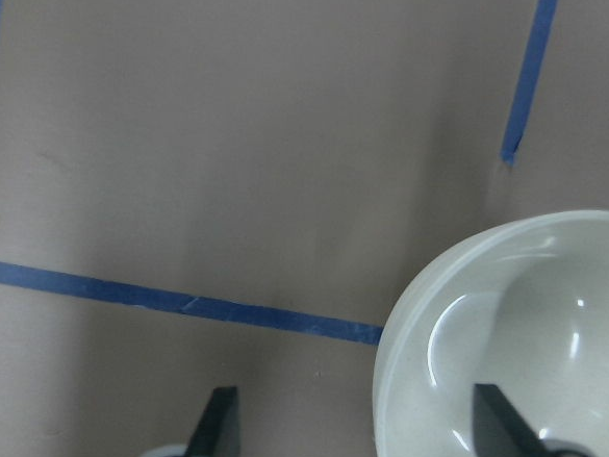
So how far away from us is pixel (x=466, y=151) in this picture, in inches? 9.2 in or so.
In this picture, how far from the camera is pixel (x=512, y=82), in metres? Maybe 0.232 m.
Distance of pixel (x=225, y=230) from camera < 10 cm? nope
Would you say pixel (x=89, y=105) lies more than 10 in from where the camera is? nope
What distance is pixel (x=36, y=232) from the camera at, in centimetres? Depth: 21.9 cm.
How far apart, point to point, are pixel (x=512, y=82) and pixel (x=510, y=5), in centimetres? I'd say 3.6 cm.
